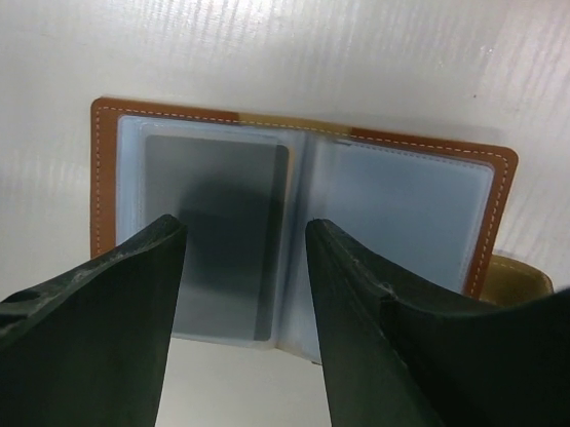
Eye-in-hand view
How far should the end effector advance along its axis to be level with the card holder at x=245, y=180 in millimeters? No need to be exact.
18 millimetres.
